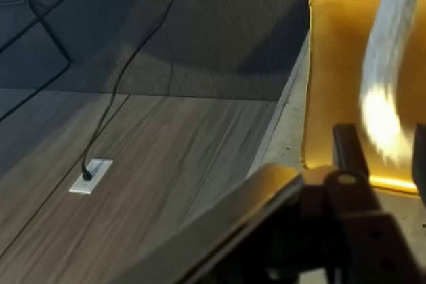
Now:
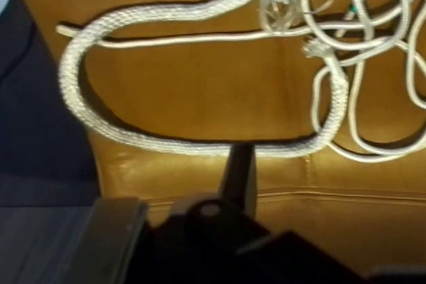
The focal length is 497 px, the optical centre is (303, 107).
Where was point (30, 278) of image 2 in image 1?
[198, 150]
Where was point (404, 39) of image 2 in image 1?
out of view
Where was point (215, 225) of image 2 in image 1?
on the gripper
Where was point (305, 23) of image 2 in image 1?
out of view
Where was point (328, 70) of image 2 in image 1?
out of view
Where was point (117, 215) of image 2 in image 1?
on the gripper
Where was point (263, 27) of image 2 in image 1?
out of view
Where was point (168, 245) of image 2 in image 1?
on the gripper
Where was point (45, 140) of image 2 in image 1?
[214, 35]
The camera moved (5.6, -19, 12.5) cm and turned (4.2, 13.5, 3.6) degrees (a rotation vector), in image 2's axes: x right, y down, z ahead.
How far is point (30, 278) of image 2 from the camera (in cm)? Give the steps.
In image 1: (198, 150)
Lens distortion: small
Corrected for the turn = (198, 150) rotated by (-4.2, -13.5, -3.6) degrees = (69, 203)
Parallax in y = 203 − 278 = -75 px
Pixels from centre = 203 − 107 = 96 px
Depth = (focal length × move down − pixels from centre × move ahead) ÷ parallax = (497 × (-19) − 96 × 12.5) ÷ (-75) = (-9443 − 1200) ÷ (-75) = -10643 ÷ (-75) = 141.9 cm
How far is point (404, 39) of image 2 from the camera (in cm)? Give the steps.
In image 1: out of view, so can't triangulate
Estimated depth ≈ 41.3 cm
